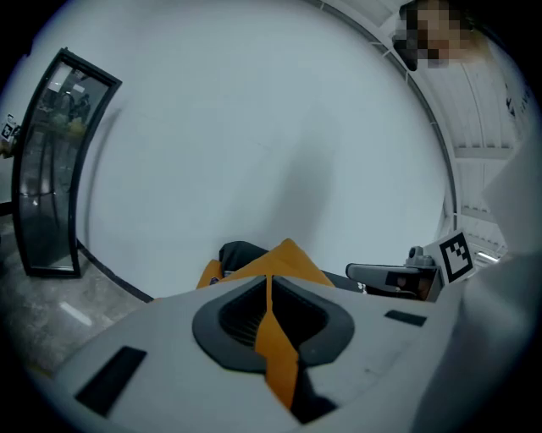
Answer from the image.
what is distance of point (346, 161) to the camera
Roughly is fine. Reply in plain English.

I'd say 536 mm.

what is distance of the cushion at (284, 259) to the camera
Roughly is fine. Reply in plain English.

I'd say 310 mm.

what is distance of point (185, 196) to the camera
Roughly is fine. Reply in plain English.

I'd say 432 mm.

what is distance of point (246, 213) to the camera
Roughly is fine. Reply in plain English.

I'd say 486 mm.

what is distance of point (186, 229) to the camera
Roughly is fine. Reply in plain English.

I'd say 451 mm.

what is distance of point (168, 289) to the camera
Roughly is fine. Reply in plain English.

I'd say 460 mm.

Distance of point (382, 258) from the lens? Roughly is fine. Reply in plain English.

Looks like 716 mm.

